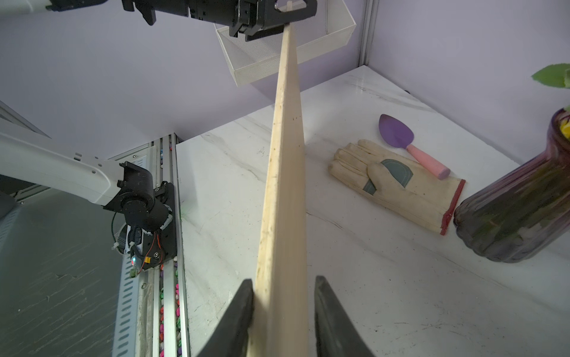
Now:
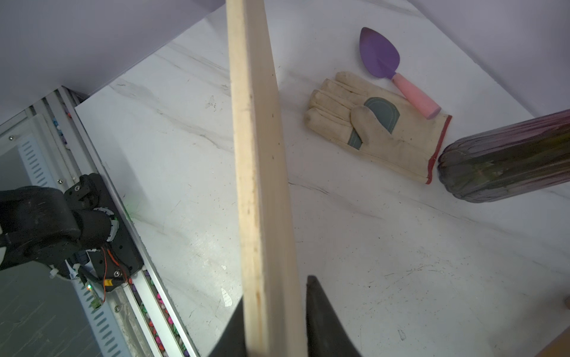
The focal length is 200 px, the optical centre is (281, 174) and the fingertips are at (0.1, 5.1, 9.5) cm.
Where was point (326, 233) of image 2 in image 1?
[335, 262]
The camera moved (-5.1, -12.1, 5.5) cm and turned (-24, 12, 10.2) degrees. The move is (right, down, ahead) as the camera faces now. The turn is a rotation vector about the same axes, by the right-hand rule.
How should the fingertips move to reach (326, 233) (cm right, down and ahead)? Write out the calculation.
Match in image 1: (335, 262)
Lens distortion: small
Corrected for the turn = (335, 262) rotated by (24, -12, -10.2) degrees = (295, 166)
Shift in y = 166 - 233 = -67 px
Pixels from centre = 166 - 174 = -8 px
Depth = (focal length * move down - pixels from centre * move ahead) / shift = (200 * (-12.1) - (-8) * 5.5) / (-67) = (-2420 - (-44)) / (-67) = -2376 / (-67) = 35.5 cm
Right of the camera ~ 8.0 cm
Down from the camera ~ 9.7 cm
From the fingertips = (right, down, depth) - fingertips = (8.0, 9.7, 35.5) - (0.1, 5.1, 9.5) = (7.9, 4.6, 26.0) cm
Between the fingers? no
